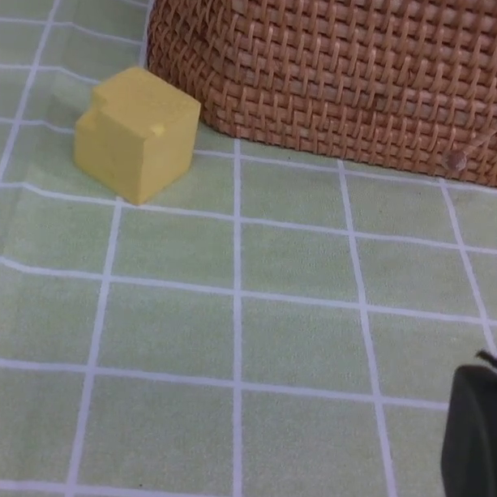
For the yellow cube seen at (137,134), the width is 5.0 cm.
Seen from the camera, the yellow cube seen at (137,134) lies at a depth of 27.9 cm.
